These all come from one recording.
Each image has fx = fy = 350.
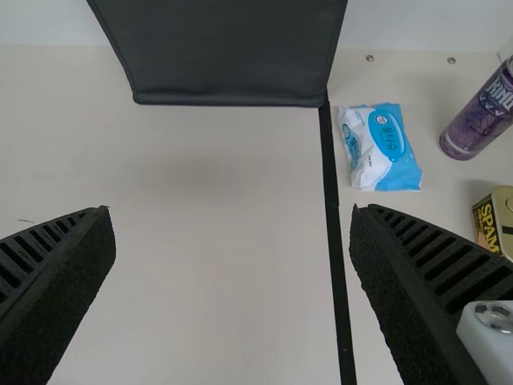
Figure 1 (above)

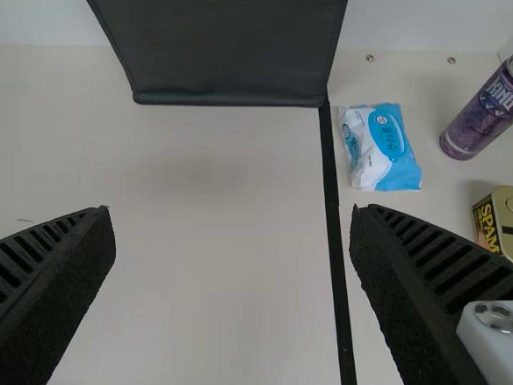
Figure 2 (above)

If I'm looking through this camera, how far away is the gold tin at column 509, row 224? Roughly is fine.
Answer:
Its depth is about 41 centimeters.
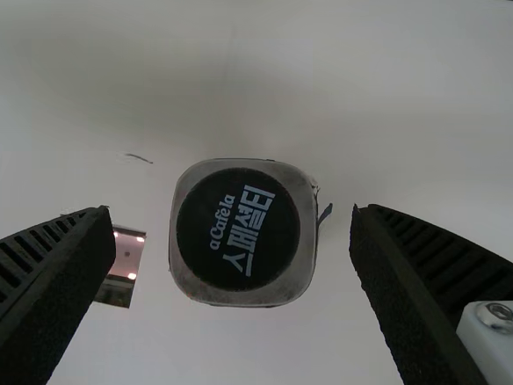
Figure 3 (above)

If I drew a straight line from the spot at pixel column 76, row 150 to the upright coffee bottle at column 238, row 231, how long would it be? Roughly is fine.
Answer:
Close to 22 centimeters.
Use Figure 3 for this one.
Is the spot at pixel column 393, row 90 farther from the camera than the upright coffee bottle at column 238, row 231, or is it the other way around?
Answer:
That's the spot at pixel column 393, row 90.
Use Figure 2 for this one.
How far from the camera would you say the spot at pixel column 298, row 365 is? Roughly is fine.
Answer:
Roughly 39 centimeters from the viewpoint.
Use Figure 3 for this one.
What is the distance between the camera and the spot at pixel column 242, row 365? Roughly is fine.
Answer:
Approximately 26 centimeters.
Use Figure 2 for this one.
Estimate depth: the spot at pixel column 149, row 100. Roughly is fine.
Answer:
It's about 53 centimeters away.
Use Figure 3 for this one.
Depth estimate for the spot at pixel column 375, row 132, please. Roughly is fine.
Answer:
Close to 28 centimeters.
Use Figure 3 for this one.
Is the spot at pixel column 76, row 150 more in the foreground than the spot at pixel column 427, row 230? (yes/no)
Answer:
no
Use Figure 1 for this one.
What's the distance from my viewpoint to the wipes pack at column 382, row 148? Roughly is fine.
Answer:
44 centimeters from the camera.
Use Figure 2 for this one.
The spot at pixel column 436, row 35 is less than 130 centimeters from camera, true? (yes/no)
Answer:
yes
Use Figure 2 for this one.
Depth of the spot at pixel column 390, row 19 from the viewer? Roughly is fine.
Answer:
That's 54 centimeters.
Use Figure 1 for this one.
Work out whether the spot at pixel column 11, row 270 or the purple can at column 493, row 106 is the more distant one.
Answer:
The purple can at column 493, row 106 is the more distant one.
